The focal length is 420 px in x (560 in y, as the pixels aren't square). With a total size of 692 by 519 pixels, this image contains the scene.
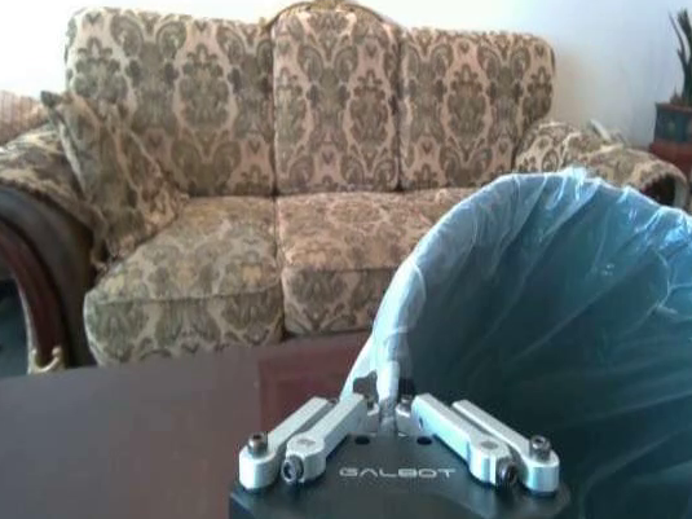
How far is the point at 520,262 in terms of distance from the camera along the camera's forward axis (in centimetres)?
25.4

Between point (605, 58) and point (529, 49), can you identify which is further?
point (605, 58)

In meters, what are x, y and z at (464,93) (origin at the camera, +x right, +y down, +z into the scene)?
(0.527, -0.550, 1.831)

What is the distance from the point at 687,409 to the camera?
0.776ft

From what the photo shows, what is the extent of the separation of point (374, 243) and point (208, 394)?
68.7 centimetres

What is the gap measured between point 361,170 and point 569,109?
1339 millimetres

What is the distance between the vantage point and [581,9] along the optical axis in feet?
7.087

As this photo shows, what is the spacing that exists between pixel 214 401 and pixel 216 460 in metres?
0.116

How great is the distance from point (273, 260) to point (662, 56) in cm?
245.1

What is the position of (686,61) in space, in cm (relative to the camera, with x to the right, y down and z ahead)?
(181.6, -79.2, 214.8)

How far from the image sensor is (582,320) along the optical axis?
0.837ft

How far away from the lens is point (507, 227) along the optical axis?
9.81 inches

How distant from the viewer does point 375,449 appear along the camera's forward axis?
0.164m

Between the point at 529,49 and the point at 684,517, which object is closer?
the point at 684,517

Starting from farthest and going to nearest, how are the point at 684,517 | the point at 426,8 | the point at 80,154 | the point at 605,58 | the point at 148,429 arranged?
the point at 605,58 > the point at 426,8 > the point at 80,154 > the point at 148,429 > the point at 684,517

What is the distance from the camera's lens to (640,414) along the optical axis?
25.0 cm

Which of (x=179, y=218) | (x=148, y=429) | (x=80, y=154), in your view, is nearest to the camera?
(x=148, y=429)

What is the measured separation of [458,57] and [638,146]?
137.1 centimetres

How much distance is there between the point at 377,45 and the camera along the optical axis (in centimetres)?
175.6

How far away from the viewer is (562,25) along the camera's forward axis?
2166 millimetres

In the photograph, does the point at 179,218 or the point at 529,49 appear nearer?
the point at 179,218

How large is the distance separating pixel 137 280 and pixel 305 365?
24.64 inches

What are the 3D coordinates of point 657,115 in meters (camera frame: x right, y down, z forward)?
(1.768, -0.610, 2.293)
